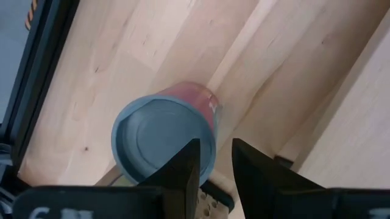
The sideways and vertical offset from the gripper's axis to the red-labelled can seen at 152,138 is 36 mm left and 0 mm up.
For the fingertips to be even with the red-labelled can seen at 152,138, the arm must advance 9 mm.
